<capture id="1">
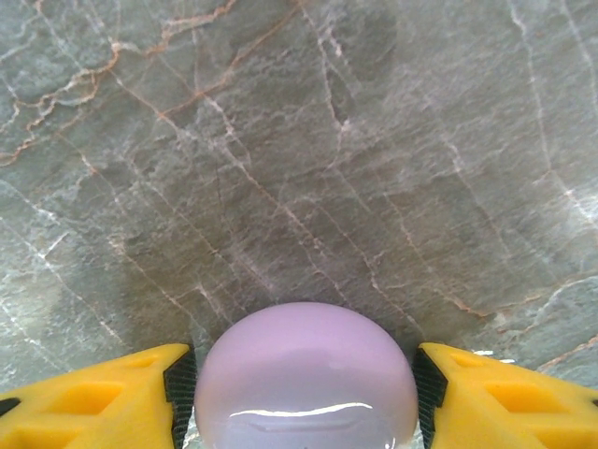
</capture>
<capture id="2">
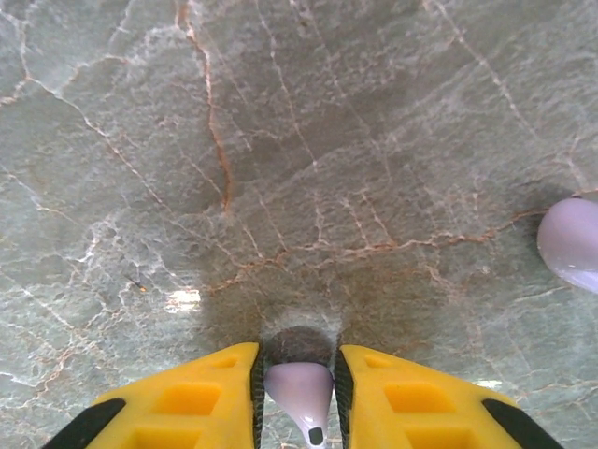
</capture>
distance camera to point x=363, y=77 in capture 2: 6.4 cm.
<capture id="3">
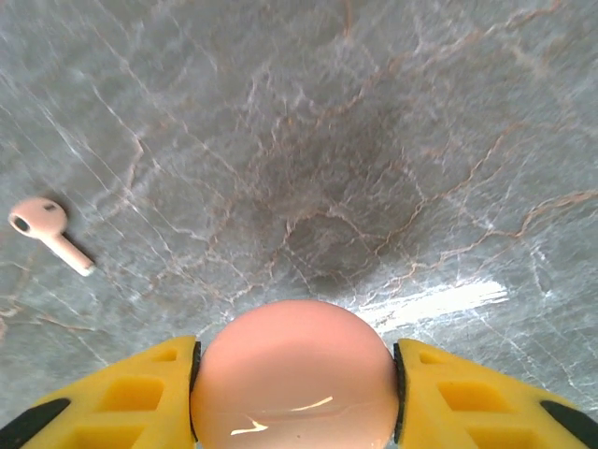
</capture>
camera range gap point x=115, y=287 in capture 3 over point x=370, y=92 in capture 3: 3.4 cm.
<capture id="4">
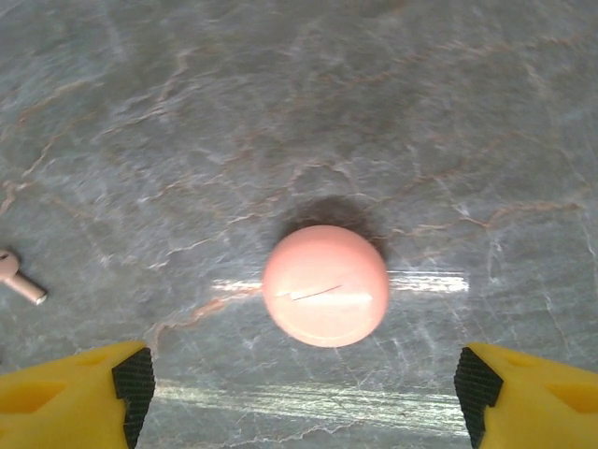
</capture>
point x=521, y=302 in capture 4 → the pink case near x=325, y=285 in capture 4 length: 7.9 cm.
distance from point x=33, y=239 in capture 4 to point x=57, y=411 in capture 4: 14.7 cm.
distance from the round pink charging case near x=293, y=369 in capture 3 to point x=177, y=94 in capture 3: 9.2 cm.
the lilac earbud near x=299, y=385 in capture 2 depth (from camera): 8.5 cm.
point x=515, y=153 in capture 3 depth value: 10.7 cm.
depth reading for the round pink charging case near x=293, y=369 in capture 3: 7.2 cm.
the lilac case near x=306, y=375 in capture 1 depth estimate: 7.0 cm.
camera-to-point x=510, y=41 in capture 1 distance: 6.4 cm.
